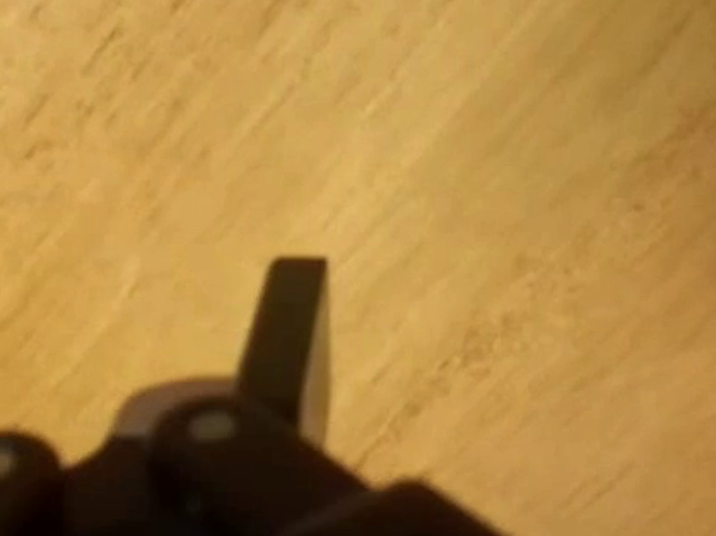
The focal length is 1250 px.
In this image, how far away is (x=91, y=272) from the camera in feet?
0.925

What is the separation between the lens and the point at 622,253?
0.257 meters

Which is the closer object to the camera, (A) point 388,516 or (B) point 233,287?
(A) point 388,516

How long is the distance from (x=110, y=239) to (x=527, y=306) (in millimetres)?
93

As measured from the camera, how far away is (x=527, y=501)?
27.1 cm

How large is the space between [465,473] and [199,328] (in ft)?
0.216

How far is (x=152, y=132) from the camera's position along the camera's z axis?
27.3 cm

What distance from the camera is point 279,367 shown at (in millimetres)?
131

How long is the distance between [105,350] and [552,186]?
4.17 inches

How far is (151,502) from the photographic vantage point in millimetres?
115

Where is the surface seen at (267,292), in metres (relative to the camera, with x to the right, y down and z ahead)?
(-0.010, 0.003, 0.145)

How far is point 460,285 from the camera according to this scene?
26.6 centimetres

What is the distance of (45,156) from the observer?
11.01 inches

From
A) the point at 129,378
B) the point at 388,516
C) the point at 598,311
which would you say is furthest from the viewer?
the point at 129,378

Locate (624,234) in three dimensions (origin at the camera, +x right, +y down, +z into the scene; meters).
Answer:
(0.055, -0.007, 0.256)

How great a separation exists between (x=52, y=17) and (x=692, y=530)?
0.176m

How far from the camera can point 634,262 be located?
257 mm

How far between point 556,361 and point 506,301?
1.6 centimetres

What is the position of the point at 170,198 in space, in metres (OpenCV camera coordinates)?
(-0.041, -0.015, 0.275)

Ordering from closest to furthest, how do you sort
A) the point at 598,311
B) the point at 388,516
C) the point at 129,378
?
the point at 388,516, the point at 598,311, the point at 129,378

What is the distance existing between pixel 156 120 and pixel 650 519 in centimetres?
13.5

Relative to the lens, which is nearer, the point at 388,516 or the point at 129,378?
the point at 388,516

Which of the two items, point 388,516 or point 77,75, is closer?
point 388,516
